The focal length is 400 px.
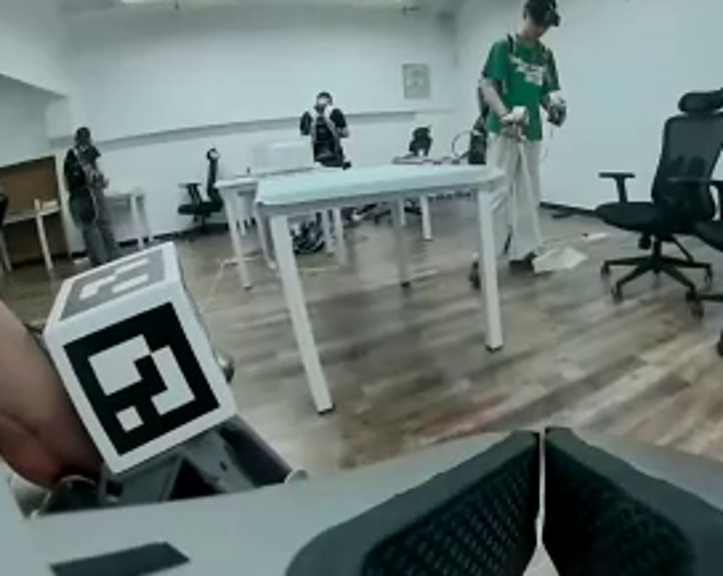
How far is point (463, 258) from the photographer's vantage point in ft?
9.529

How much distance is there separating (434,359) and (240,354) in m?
0.965

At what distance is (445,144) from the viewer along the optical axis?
582.6 cm

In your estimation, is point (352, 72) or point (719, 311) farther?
point (352, 72)

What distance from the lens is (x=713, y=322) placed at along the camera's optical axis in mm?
1250

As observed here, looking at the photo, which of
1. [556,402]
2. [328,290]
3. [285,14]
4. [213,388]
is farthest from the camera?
[285,14]

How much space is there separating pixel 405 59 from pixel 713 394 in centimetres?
573.7

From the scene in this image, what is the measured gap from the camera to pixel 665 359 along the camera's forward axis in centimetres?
116.9

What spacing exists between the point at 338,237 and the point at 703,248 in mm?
2837

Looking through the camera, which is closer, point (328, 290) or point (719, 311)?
point (719, 311)

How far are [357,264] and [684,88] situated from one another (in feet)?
9.696

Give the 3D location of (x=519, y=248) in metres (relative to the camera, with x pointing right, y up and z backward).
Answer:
(0.995, 0.249, -2.443)

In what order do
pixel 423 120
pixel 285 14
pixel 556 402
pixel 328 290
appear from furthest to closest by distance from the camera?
pixel 423 120
pixel 285 14
pixel 328 290
pixel 556 402

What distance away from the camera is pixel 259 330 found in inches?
91.02

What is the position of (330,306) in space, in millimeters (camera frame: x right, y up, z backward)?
(-175, -107, -2462)

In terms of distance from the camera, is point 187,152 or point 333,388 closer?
point 333,388

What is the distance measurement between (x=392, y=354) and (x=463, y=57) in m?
5.553

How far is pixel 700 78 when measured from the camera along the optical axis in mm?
1922

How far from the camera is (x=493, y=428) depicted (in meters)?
1.168

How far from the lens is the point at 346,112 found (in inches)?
215.33

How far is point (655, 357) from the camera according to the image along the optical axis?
1.207 metres

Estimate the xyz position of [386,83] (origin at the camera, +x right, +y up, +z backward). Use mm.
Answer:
(194, 2857, -5388)

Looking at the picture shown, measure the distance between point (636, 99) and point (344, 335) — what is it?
3019 millimetres
